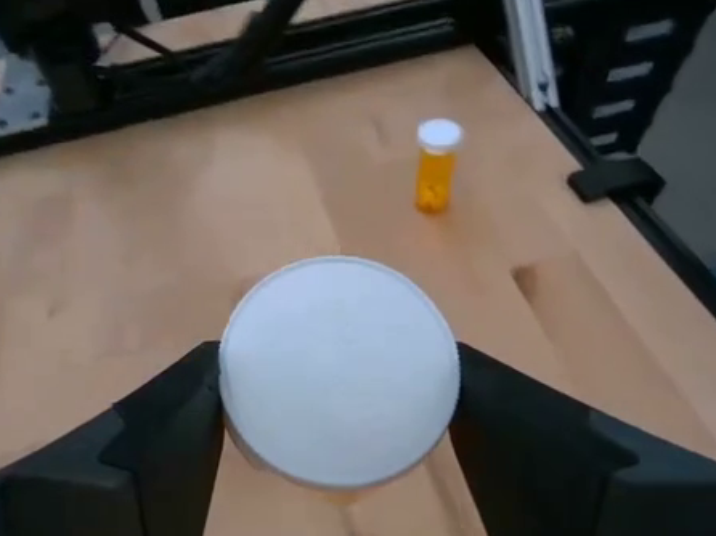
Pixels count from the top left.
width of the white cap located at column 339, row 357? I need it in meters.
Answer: To grasp the white cap located at column 339, row 357, the gripper must open about 0.042 m.
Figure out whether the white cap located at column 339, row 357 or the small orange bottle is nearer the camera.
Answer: Of the small orange bottle and the white cap located at column 339, row 357, the lower depth value goes to the white cap.
